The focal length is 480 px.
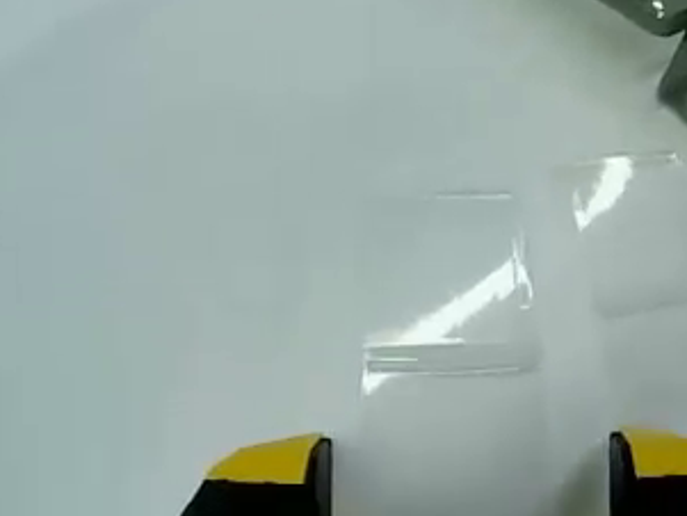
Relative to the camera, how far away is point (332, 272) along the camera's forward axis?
155mm

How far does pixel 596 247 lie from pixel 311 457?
113mm

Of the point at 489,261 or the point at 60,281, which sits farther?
the point at 60,281

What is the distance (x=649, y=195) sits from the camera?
5.90 inches

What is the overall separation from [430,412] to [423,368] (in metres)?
0.013

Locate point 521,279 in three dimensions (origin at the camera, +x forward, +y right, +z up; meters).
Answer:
(0.145, 0.056, -0.007)

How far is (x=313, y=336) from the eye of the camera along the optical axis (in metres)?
0.147

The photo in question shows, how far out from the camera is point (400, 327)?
0.474 ft

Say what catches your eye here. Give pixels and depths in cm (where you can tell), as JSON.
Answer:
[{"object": "white table", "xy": [115, 183], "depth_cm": 18.4}, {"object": "clear dividers", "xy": [450, 295]}]

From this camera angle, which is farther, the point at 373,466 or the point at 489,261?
the point at 489,261

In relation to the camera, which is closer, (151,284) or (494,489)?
(494,489)

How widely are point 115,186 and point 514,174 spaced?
6.25 inches

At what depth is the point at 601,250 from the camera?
0.144m

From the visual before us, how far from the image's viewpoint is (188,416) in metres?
0.142

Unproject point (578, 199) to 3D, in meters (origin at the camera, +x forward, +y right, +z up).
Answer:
(0.153, 0.082, 0.020)

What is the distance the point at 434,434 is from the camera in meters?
0.130

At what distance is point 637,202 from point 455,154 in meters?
0.070

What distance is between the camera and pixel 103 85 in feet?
0.698
